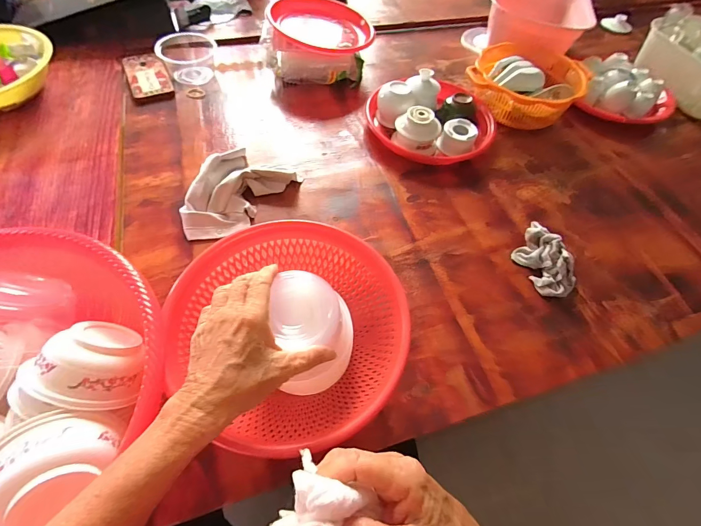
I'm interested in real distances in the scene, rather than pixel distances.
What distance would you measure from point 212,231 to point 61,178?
28.4cm

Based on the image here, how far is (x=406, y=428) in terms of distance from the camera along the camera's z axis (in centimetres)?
41.4

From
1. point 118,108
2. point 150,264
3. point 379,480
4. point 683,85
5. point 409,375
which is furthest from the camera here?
point 683,85

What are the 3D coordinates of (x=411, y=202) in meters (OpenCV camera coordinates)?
(0.105, -0.104, 0.604)

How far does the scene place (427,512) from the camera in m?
0.227

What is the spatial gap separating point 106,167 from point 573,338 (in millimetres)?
782

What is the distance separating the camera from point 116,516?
21.0 cm

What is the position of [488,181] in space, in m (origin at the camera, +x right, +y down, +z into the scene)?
(0.252, -0.149, 0.638)

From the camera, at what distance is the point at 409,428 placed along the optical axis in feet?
1.362

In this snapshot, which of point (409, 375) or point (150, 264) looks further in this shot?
point (150, 264)

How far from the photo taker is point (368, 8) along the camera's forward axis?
3.183 ft

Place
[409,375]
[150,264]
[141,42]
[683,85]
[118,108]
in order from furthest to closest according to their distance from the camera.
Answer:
[141,42], [683,85], [118,108], [150,264], [409,375]

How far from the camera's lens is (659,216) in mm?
643

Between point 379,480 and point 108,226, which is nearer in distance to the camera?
point 379,480

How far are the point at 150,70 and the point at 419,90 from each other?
557 millimetres

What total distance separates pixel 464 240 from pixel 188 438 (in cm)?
46.3

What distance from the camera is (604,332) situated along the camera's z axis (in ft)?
1.626

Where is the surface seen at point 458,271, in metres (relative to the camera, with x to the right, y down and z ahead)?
(0.165, 0.013, 0.533)

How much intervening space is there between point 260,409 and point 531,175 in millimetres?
595

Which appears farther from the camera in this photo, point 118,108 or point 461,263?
point 118,108

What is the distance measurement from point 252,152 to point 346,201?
20.5 centimetres

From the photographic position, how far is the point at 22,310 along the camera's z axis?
0.379 metres

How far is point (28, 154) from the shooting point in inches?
23.54
